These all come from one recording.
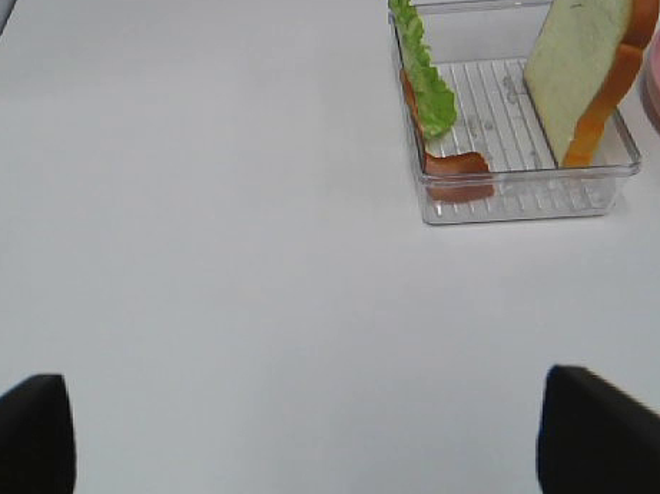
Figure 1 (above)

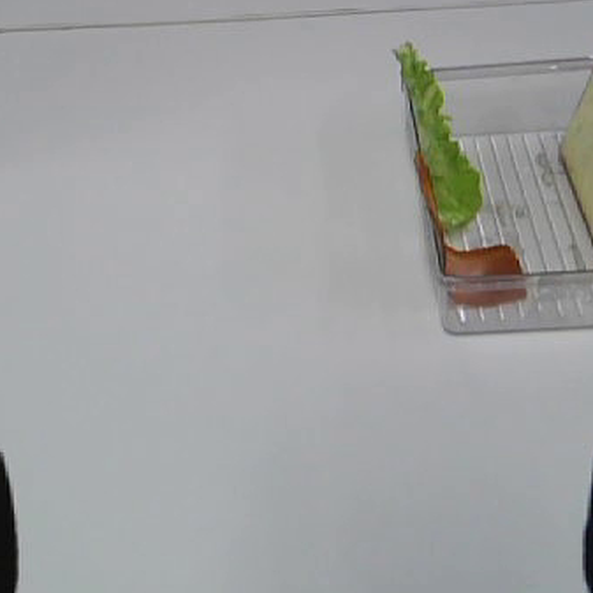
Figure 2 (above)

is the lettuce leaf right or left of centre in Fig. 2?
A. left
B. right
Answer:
B
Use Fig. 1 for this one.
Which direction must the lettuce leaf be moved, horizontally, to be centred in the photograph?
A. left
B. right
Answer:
A
